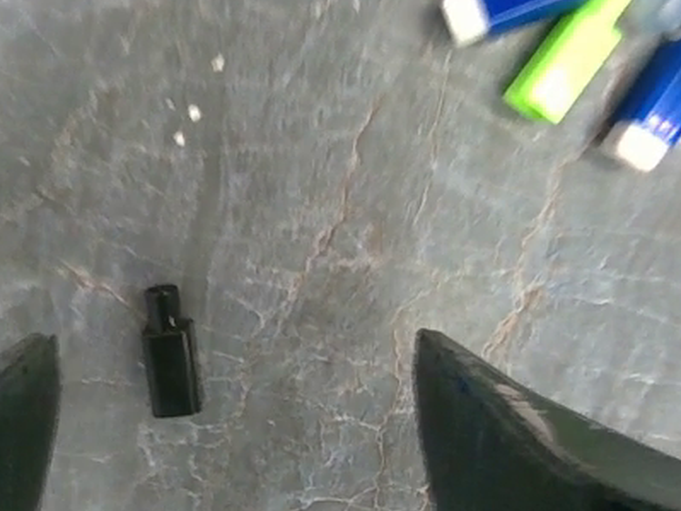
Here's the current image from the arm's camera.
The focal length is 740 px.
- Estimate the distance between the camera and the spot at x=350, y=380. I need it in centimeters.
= 20.1
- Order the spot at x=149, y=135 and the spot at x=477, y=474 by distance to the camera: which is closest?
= spot at x=477, y=474
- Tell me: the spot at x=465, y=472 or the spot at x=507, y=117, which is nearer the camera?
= spot at x=465, y=472
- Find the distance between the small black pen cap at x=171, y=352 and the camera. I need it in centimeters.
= 18.4
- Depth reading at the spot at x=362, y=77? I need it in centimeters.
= 18.6
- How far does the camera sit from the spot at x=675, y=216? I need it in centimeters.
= 20.2
